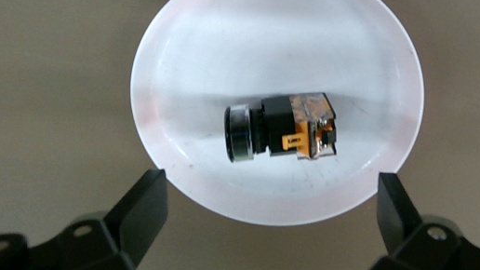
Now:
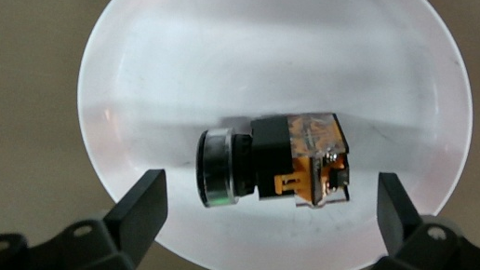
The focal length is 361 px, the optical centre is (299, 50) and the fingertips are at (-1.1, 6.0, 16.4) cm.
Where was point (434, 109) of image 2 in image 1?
[397, 88]
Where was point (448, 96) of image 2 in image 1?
[407, 78]
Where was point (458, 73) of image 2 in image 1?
[413, 61]
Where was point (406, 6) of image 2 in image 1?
[375, 13]
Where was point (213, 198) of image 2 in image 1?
[238, 155]
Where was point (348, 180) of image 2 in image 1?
[335, 138]
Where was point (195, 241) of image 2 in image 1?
[218, 197]
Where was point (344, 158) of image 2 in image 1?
[332, 123]
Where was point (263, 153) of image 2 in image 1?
[273, 119]
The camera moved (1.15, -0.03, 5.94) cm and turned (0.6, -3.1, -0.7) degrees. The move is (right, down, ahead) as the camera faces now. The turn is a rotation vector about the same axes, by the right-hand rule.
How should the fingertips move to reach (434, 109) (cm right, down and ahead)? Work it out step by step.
Same point in image 1: (397, 88)
Lens distortion: small
With the camera's turn undone = (397, 88) rotated by (-0.6, 3.1, 0.7) degrees = (418, 94)
Shift in x = 418 - 434 = -16 px
Pixels from centre = 418 - 299 = 119 px
Depth = (focal length × move right - pixels from centre × move ahead) / shift = (361 × 1.15 - 119 × 5.94) / (-16) = (415.15 - 706.86) / (-16) = -291.71 / (-16) = 18.2 cm
Right of the camera = (x - centre x) × depth / focal length = (434 - 299) × 18.2 / 361 = 6.8 cm
Down from the camera = (y - centre y) × depth / focal length = (109 - 50) × 18.2 / 361 = 3.0 cm
From the fingertips = (right, down, depth) - fingertips = (6.8, 3.0, 18.2) - (-1.1, 6.0, 16.4) = (7.9, -3.0, 1.8) cm
Between the fingers? no
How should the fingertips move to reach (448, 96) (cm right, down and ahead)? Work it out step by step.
Same point in image 1: (407, 78)
Lens distortion: small
With the camera's turn undone = (407, 78) rotated by (-0.6, 3.1, 0.7) degrees = (428, 84)
Shift in x = 428 - 448 = -20 px
Pixels from centre = 428 - 299 = 129 px
Depth = (focal length × move right - pixels from centre × move ahead) / shift = (361 × 1.15 - 129 × 5.94) / (-20) = (415.15 - 766.26) / (-20) = -351.11 / (-20) = 17.6 cm
Right of the camera = (x - centre x) × depth / focal length = (448 - 299) × 17.6 / 361 = 7.3 cm
Down from the camera = (y - centre y) × depth / focal length = (96 - 50) × 17.6 / 361 = 2.2 cm
From the fingertips = (right, down, depth) - fingertips = (7.3, 2.2, 17.6) - (-1.1, 6.0, 16.4) = (8.4, -3.8, 1.2) cm
Between the fingers? no
